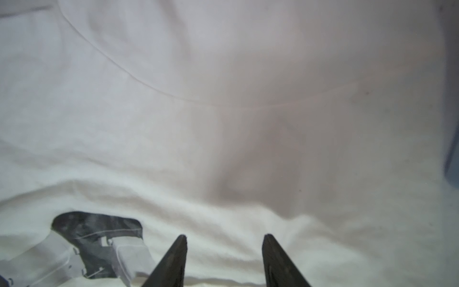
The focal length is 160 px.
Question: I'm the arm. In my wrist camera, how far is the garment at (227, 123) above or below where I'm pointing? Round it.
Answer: 5 cm up.

